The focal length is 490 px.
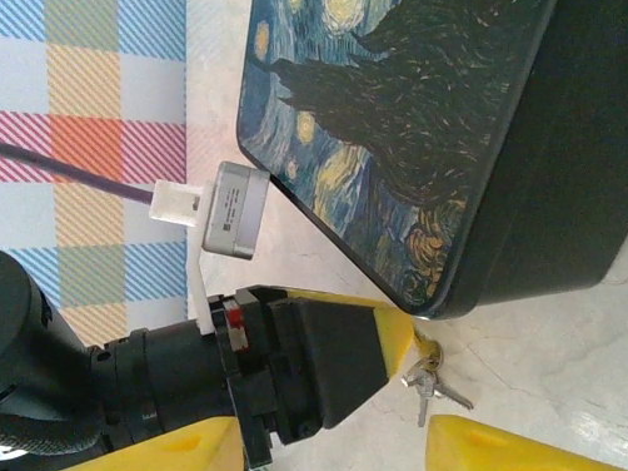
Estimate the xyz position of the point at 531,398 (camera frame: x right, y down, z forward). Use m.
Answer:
(0.098, 0.073, 0.215)

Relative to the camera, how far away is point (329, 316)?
0.714 ft

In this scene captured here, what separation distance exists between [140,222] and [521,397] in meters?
0.621

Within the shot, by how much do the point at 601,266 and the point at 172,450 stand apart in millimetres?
167

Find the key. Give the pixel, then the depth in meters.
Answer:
[440, 388], 0.265 meters

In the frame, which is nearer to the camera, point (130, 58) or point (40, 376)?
point (40, 376)

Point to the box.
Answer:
(430, 103)

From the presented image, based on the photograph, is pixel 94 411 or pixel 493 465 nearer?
pixel 493 465

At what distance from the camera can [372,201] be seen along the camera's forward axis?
0.169 metres

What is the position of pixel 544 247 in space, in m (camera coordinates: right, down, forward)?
(0.073, 0.004, 0.154)

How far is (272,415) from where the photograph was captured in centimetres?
21.1

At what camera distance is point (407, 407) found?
0.952ft

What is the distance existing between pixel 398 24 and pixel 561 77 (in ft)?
0.187

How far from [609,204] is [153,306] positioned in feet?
2.285

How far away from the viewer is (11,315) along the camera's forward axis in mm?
158

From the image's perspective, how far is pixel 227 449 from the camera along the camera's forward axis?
0.082 meters

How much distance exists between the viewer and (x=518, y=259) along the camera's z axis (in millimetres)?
150

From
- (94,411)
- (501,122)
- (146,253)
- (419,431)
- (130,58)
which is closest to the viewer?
(501,122)

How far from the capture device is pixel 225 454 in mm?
81
